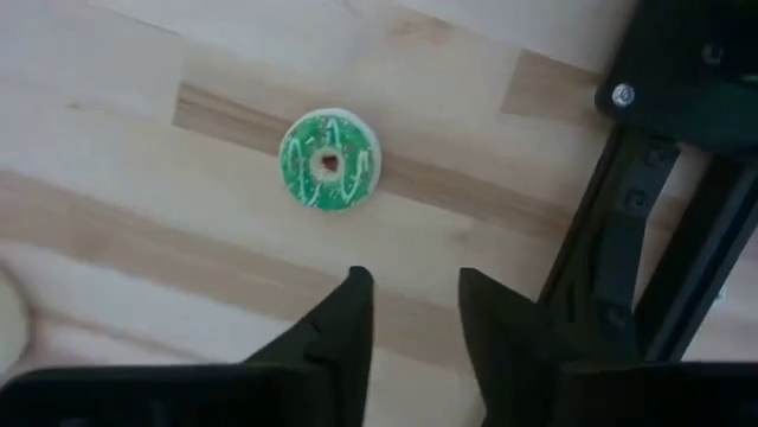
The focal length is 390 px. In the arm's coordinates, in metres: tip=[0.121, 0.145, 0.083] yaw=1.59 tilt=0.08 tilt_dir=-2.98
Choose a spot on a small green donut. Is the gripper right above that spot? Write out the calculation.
Small green donut: at (329, 154)
Going straight down, the gripper lands at: (403, 203)
Offset right in the picture ≈ -0.036 m
Offset up in the picture ≈ 0.026 m
Picture right, in the arm's axes = (cos(yaw), sin(yaw)) = (cos(1.59), sin(1.59)) = (-0.019, 1.000)
Picture up, in the arm's axes = (-sin(yaw), cos(yaw)) = (-1.000, -0.019)
Move = offset right * picture right + offset up * picture up = -0.036 * (-0.019, 1.000) + 0.026 * (-1.000, -0.019) = (-0.025, -0.036) m
New position = tip + move = (0.121, 0.145) + (-0.025, -0.036) = (0.096, 0.109) m
Length of the move = sqrt((-0.025)^2 + (-0.036)^2) = 0.044 m
Lined up (within 0.02 m)? 0.044 >= 0.02, so no
